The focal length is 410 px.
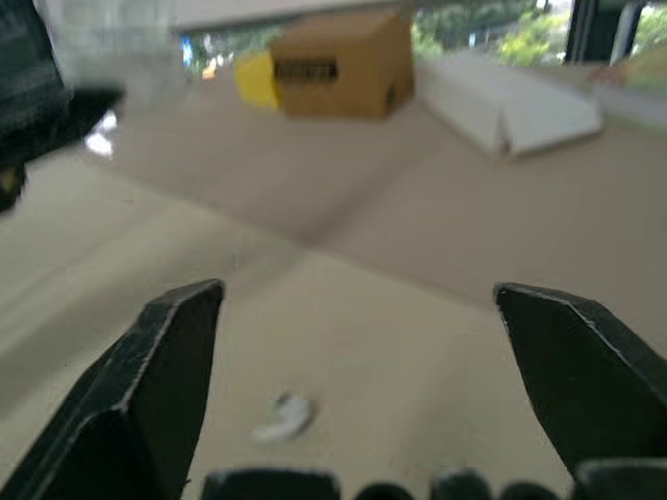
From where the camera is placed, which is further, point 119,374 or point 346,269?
point 346,269

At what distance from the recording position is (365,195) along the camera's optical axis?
1.188ft

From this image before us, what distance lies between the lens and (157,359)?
2.54 inches

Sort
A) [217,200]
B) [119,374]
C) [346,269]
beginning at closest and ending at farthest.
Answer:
[119,374]
[346,269]
[217,200]

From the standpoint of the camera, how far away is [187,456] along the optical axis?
0.072 m

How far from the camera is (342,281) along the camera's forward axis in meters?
0.282

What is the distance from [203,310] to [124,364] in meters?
0.024

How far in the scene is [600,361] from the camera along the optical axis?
6.6cm

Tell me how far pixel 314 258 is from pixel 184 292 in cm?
21.9

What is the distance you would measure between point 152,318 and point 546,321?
0.076 metres

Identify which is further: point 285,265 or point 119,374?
point 285,265

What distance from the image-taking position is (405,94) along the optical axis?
0.480 m

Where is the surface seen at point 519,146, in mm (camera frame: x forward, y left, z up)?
(350, -158, 90)

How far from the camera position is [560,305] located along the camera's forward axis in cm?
7.8

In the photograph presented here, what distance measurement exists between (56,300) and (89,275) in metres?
0.031

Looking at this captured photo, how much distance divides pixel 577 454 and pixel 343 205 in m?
0.295

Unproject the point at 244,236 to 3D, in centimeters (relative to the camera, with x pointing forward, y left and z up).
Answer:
(34.6, 7.8, 1.1)

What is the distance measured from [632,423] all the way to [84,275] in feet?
1.276

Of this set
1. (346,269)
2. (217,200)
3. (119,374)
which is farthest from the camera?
(217,200)

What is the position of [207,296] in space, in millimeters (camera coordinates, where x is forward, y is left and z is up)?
(90, 28, -10)

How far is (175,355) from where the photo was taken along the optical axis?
7.0 cm

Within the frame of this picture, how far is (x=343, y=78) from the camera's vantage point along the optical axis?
45.0 cm
